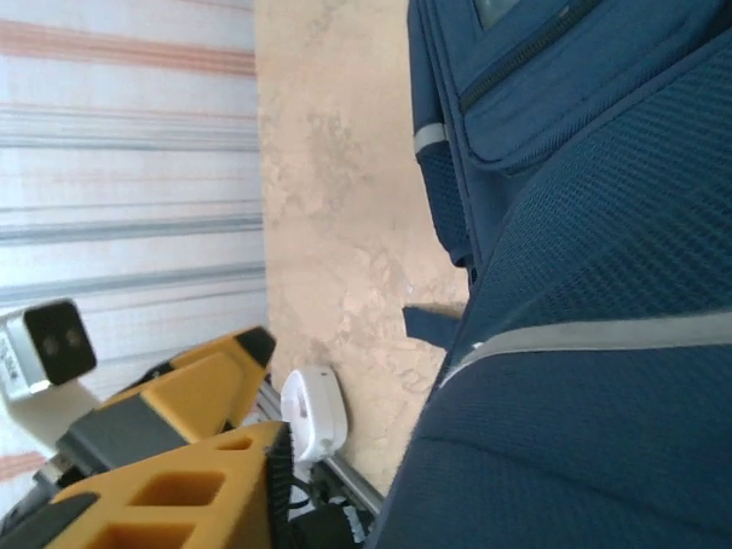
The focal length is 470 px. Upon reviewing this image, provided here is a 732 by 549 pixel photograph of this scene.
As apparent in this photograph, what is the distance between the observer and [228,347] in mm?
250

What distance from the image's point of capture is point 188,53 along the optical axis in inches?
24.57

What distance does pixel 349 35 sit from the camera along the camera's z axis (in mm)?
415

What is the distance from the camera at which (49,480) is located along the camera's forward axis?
189 mm

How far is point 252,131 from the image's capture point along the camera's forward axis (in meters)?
0.688

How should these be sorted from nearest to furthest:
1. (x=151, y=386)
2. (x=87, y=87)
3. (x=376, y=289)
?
(x=151, y=386)
(x=376, y=289)
(x=87, y=87)

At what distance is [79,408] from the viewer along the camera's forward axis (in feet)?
0.737

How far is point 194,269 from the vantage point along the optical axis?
2.249 ft

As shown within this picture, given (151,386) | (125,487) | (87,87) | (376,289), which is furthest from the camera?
(87,87)

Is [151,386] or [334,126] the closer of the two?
[151,386]

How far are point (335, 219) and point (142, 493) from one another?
0.419 m

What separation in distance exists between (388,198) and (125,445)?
0.894 ft

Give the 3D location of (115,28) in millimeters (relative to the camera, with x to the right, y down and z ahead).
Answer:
(-311, -305, 577)

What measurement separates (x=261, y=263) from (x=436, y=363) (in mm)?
440

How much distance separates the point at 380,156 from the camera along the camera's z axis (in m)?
0.396

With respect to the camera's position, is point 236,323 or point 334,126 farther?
point 236,323

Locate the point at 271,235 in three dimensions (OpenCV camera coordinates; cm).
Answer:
(-12.8, -5.3, 63.9)

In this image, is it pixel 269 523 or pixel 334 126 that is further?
pixel 334 126

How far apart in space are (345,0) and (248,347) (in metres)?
0.327

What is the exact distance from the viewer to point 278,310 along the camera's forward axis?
25.53 inches

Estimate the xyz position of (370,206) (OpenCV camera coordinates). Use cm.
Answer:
(0.4, -6.0, 41.8)

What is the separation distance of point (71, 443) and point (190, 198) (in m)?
0.529

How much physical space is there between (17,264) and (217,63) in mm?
364
